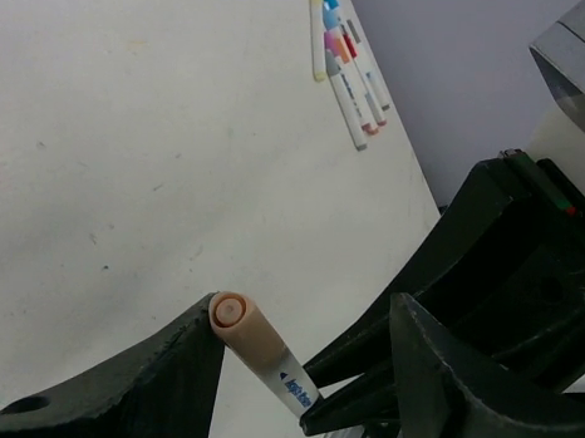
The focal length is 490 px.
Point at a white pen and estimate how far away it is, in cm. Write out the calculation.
Pixel: (347, 102)
Edge pixels: (327, 50), (364, 149)
Apparent size = √((364 − 327)² + (149 − 50)²) = 106 px
True size ≈ 12.1 cm
Distance from the camera = focal length × true size ÷ apparent size = 490 × 12.1 ÷ 106 = 55.9 cm
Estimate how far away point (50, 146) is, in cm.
30.3
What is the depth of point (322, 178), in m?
0.520
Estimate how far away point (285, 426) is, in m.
0.421
